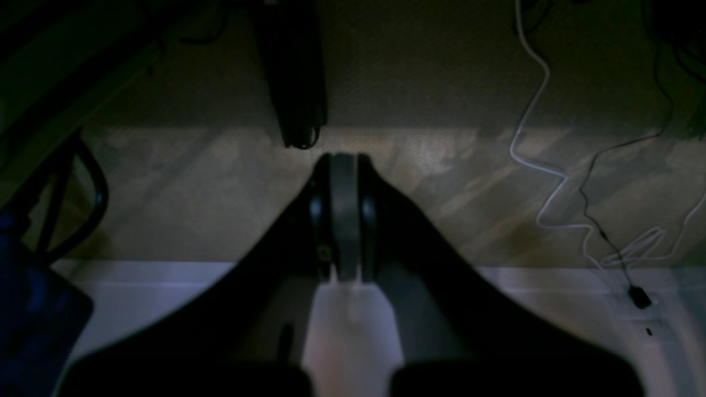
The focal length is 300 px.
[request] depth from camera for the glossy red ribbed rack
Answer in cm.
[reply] Not visible.
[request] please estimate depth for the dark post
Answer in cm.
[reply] 57.7
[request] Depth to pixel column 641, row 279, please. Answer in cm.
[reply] 119.7
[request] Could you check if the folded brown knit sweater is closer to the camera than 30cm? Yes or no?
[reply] Not in this picture.
